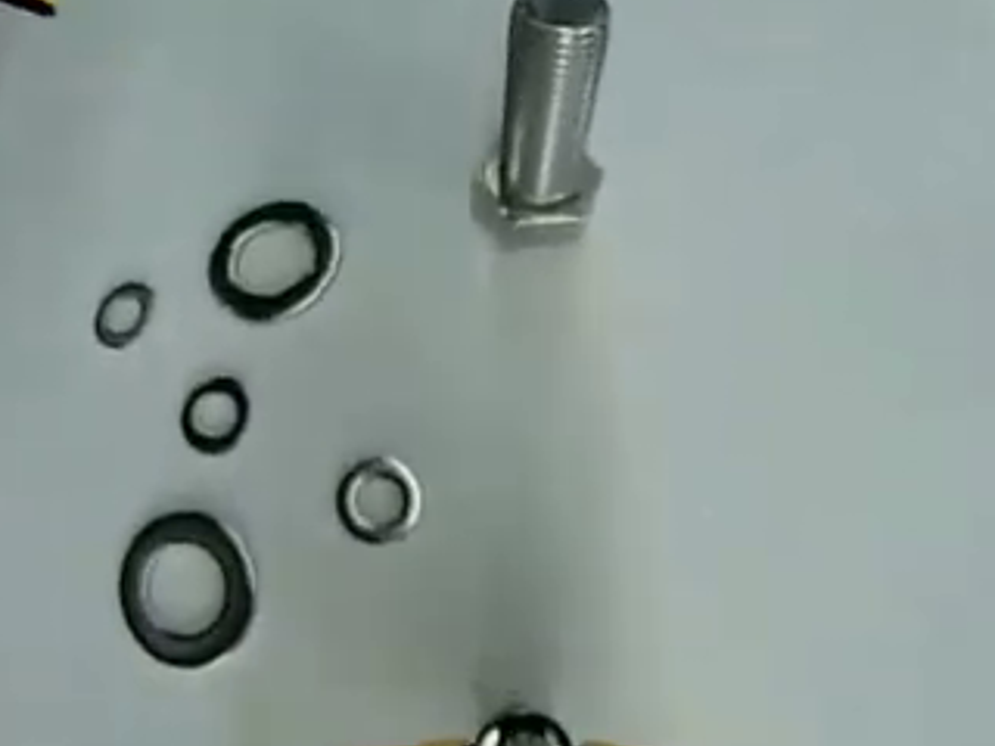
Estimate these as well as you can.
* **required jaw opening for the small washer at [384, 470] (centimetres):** 1.9
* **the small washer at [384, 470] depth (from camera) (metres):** 0.147
